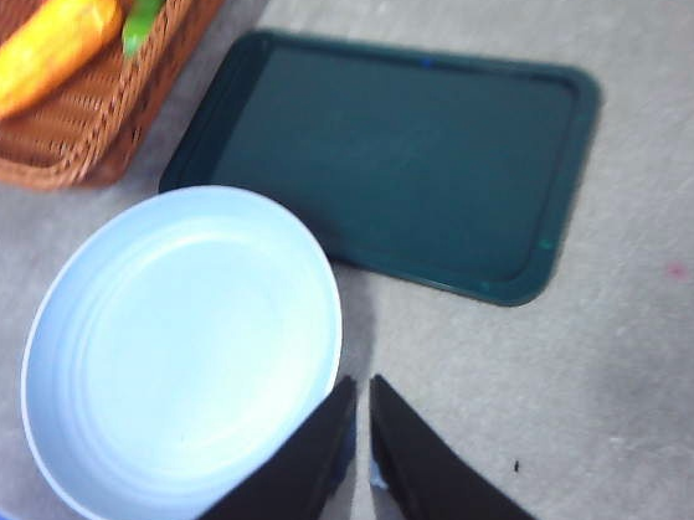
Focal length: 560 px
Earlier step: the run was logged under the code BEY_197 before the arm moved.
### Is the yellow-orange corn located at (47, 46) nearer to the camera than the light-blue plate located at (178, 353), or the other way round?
the light-blue plate

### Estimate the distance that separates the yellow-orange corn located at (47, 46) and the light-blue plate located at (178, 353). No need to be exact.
0.25 metres

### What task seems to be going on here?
The robot seems to be set up to pick up or move items on the surface, though it isn't clear which one.

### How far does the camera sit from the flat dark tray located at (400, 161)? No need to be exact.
0.36 metres

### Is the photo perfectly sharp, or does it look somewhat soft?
The photo looks somewhat soft, with little fine detail.

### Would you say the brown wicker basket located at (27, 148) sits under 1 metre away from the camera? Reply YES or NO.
YES

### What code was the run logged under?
The run was logged under the code BEY_197.

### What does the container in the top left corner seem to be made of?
It seems to be made of woven wicker or a similar woven material.

